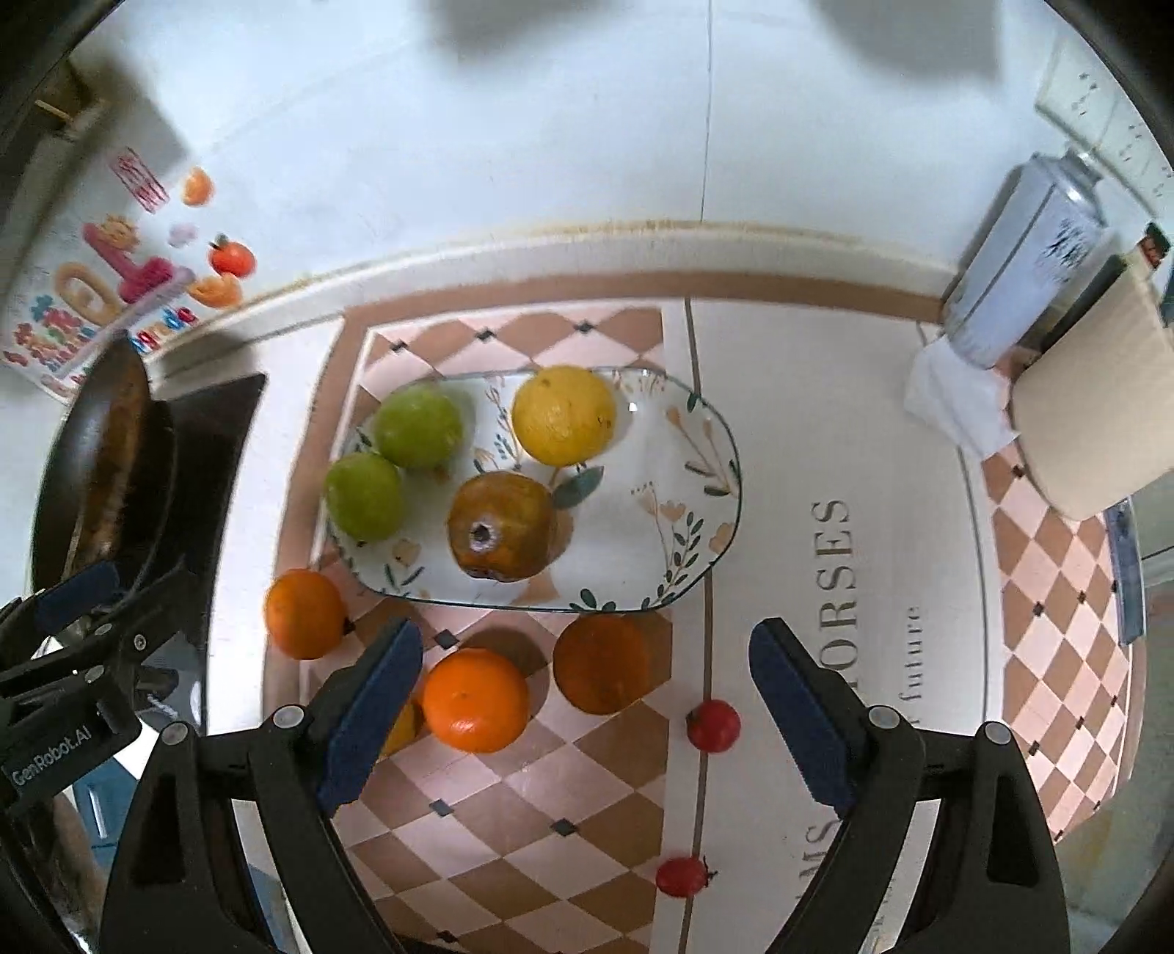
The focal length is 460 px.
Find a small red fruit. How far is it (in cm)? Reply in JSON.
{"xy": [715, 723], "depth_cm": 22.1}
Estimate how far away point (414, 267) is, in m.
0.347
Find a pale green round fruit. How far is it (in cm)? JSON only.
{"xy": [365, 494], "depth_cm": 25.8}
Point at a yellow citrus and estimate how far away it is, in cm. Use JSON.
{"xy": [564, 412], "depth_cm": 24.6}
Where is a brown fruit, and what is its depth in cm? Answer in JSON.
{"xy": [503, 514], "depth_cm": 22.5}
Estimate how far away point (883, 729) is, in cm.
6.2
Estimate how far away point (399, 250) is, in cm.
34.0
